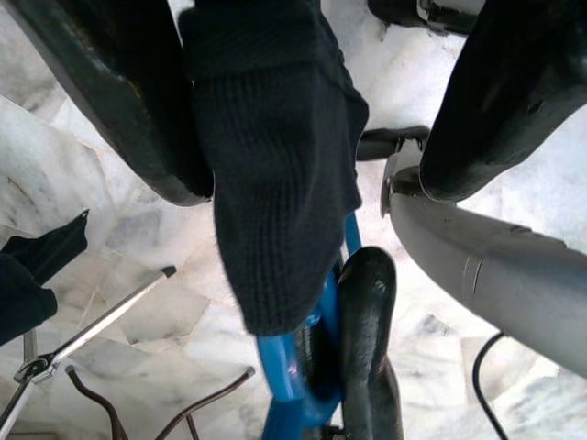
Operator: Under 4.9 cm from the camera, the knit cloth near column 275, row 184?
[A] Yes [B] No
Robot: [B] No
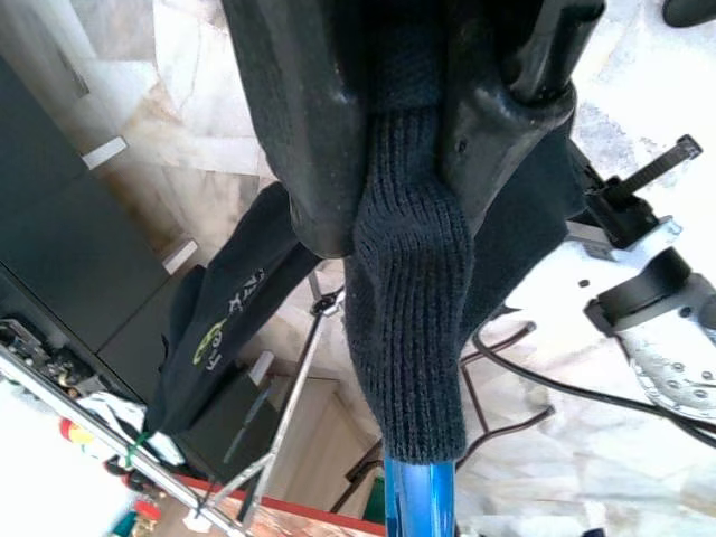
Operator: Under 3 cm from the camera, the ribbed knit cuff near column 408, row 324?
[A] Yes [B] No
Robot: [B] No
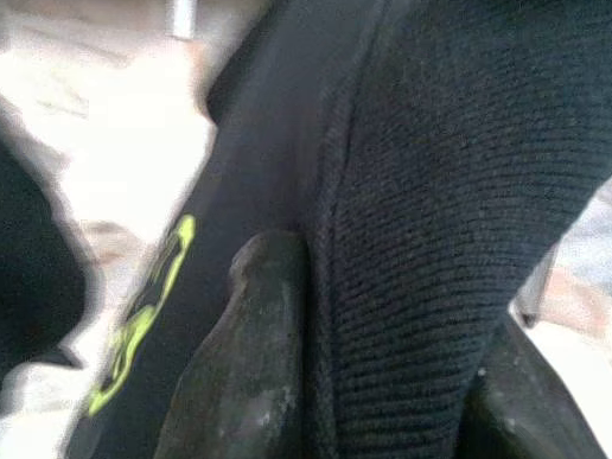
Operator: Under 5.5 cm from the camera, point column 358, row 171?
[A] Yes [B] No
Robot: [B] No
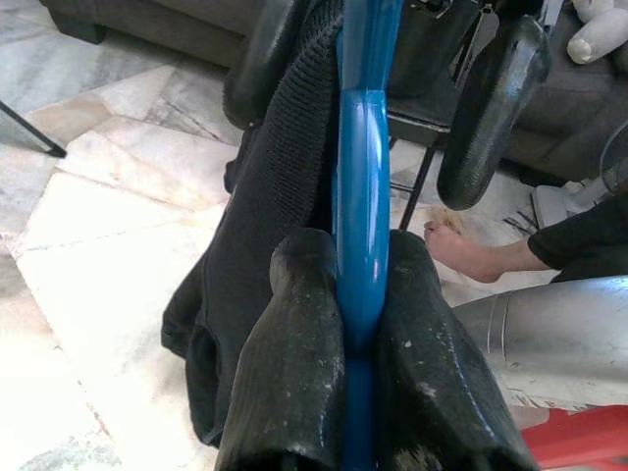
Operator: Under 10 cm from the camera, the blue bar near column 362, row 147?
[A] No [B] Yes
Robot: [B] Yes
